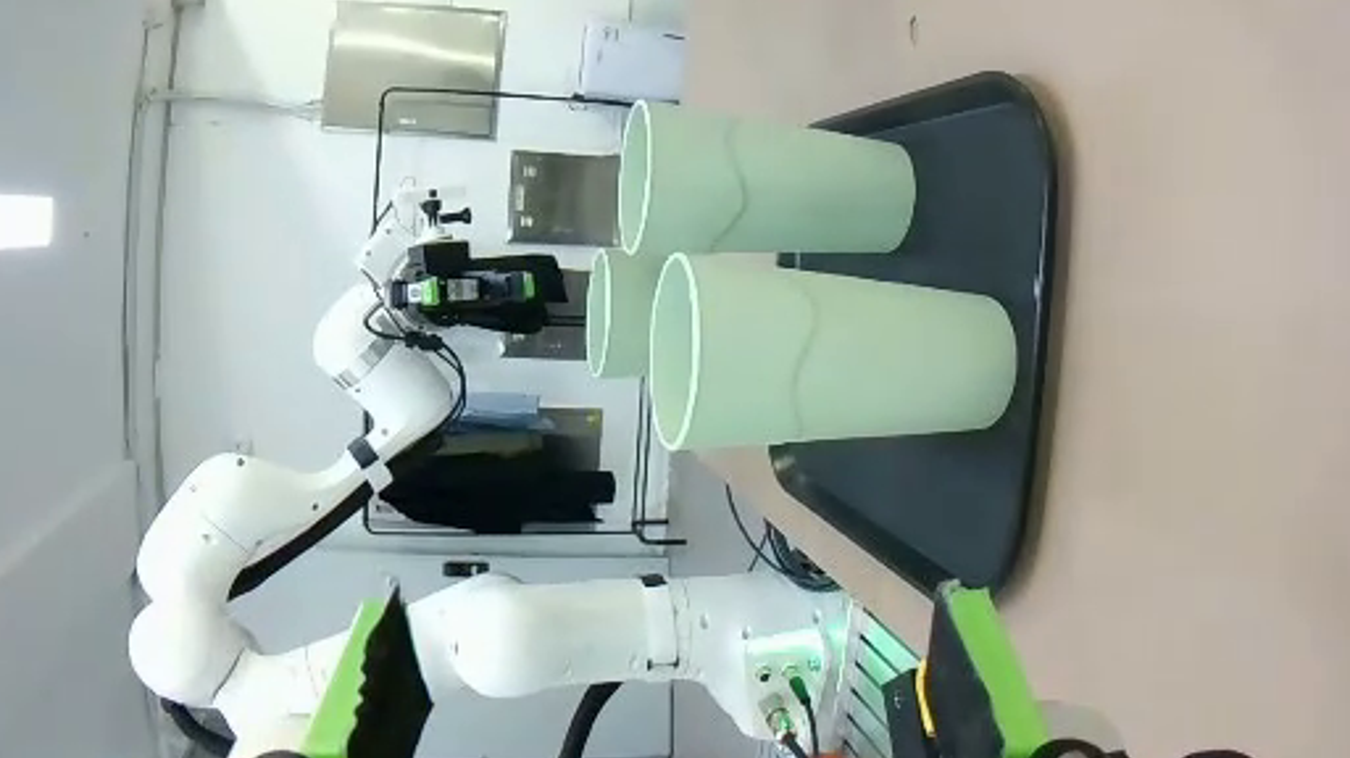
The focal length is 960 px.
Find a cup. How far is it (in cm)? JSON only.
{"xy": [709, 185], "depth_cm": 49.1}
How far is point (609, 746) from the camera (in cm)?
447.5
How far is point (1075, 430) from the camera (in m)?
0.381
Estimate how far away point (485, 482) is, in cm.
415.6
